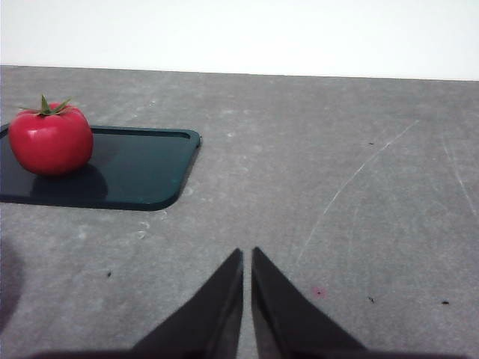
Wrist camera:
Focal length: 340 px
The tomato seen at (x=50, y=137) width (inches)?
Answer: Looks like 3.0 inches.
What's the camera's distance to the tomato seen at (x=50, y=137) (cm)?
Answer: Roughly 32.5 centimeters from the viewpoint.
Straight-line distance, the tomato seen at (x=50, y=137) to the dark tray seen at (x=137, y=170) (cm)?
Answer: Somewhere around 8.9 centimeters.
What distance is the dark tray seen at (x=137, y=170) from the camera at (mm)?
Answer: Looks like 377 millimeters.
